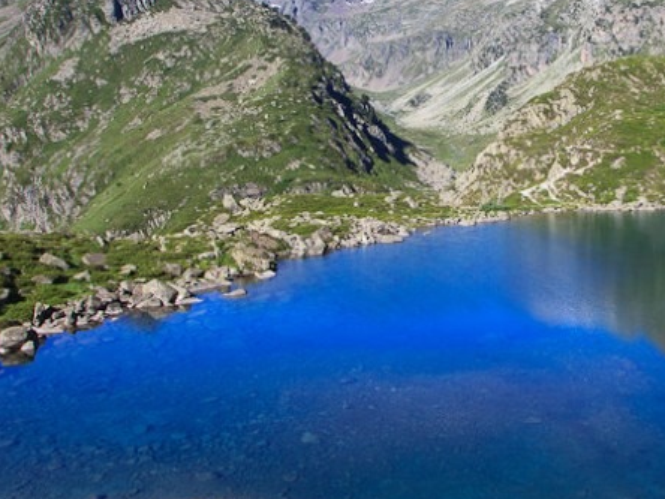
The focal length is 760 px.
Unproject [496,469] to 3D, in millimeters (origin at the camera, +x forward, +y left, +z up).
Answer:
(48784, -10822, -14302)

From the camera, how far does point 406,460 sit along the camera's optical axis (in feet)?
170

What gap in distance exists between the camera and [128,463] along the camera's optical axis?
5613 cm

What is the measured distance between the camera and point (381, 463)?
51733mm

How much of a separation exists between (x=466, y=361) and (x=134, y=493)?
106 ft

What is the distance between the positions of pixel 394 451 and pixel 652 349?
102ft

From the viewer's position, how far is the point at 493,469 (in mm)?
48851

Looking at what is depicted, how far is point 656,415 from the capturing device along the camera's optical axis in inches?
2126

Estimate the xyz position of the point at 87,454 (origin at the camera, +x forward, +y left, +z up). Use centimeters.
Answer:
(5881, 1663, -1446)

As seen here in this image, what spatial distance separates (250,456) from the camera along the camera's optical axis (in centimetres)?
5532

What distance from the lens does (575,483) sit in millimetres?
45608

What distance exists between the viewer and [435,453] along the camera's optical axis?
52373mm

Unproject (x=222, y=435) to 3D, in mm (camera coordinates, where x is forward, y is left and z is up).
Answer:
(59784, 7611, -13784)

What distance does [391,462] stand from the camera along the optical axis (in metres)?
51.8

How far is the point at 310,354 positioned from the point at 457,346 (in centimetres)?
1488

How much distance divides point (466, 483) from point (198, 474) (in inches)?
699

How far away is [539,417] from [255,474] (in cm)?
2080

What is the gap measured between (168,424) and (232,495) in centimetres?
1519
